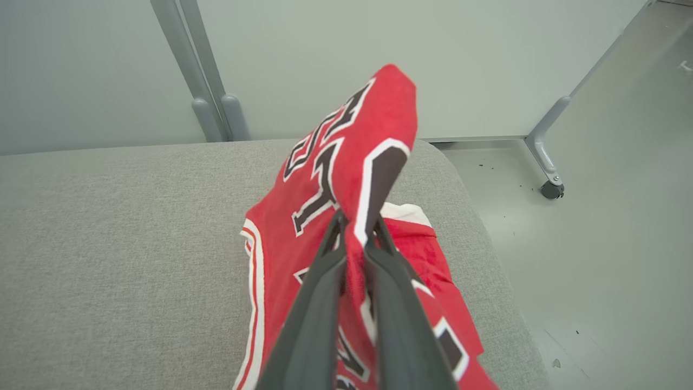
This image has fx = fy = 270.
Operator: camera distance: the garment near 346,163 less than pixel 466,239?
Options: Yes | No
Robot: Yes
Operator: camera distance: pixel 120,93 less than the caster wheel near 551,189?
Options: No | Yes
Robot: Yes
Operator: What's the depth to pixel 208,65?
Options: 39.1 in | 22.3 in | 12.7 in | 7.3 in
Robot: 22.3 in
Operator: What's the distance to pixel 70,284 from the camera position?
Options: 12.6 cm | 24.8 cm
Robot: 24.8 cm
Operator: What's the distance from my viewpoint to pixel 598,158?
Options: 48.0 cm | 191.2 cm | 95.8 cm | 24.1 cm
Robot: 95.8 cm
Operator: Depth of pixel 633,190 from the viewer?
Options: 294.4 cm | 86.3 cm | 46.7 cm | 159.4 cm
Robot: 86.3 cm
